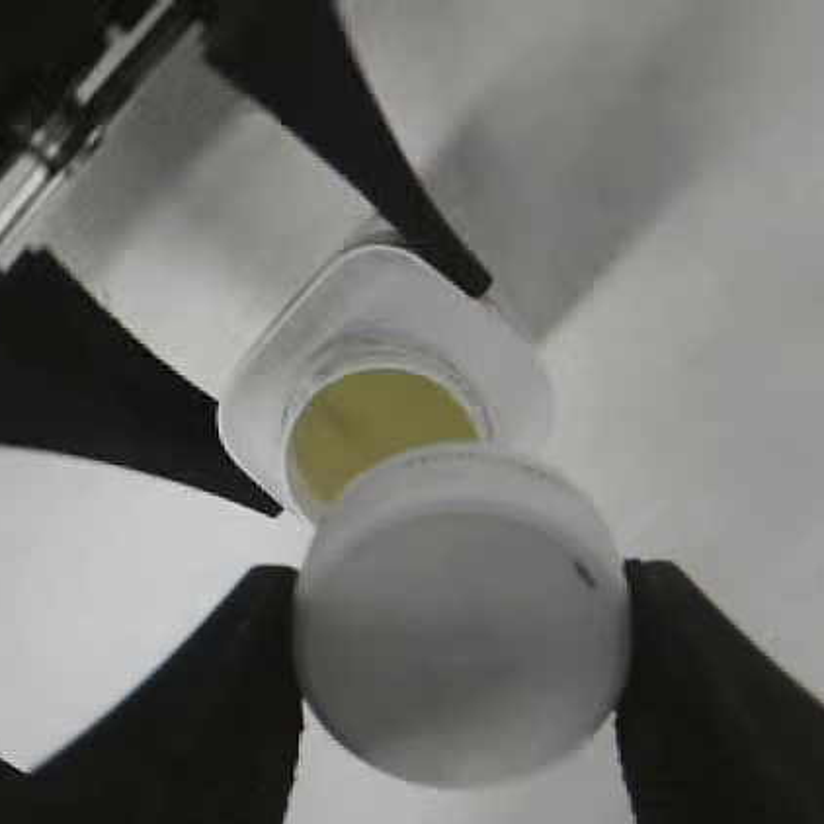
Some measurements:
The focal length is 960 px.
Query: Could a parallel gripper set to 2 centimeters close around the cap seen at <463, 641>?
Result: no
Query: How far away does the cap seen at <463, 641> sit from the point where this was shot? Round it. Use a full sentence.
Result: The cap seen at <463, 641> sits 10 centimeters from the camera.
